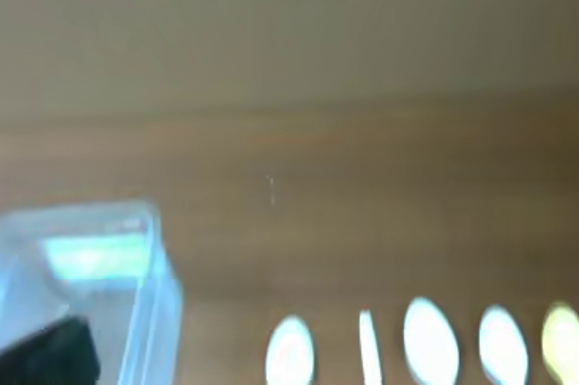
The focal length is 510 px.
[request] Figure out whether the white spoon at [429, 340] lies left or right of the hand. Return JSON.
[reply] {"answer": "right"}
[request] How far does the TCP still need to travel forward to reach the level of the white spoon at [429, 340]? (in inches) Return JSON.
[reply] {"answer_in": 8.8}
